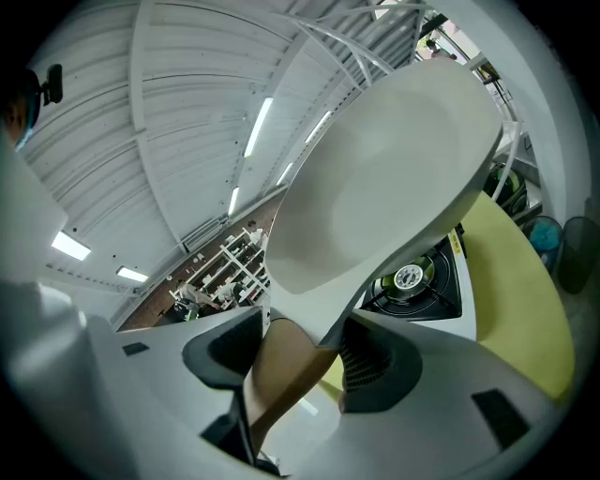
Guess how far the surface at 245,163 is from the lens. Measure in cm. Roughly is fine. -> 291cm
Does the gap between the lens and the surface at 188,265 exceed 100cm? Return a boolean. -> true
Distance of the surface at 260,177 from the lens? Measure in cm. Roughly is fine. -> 461cm
